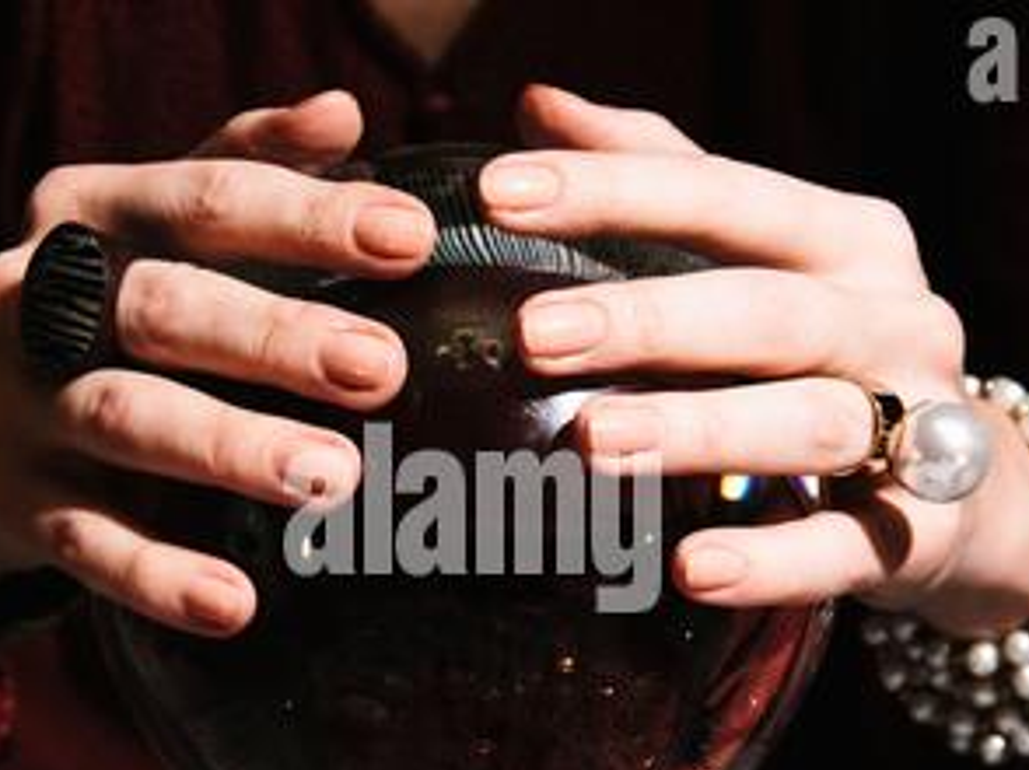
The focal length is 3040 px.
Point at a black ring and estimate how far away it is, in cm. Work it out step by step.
Position in the image: (68, 302)
Opposite edges: (61, 379), (78, 225)
Span in the image = √((78 - 61)² + (379 - 225)²) = 155 px
Actual span ≈ 2.5 cm
Distance = focal length × actual span / span in the image = 3040 × 2.5 / 155 = 49.0 cm
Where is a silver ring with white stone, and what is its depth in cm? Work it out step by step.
Position in the image: (939, 453)
Opposite edges: (890, 467), (988, 435)
Span in the image = √((988 - 890)² + (467 - 435)²) = 103 px
Actual span ≈ 1.7 cm
Distance = focal length × actual span / span in the image = 3040 × 1.7 / 103 = 50.2 cm
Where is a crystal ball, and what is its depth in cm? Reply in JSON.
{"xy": [470, 638], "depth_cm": 46.2}
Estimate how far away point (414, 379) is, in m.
0.47
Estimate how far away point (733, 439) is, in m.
0.48
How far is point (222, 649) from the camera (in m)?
0.48
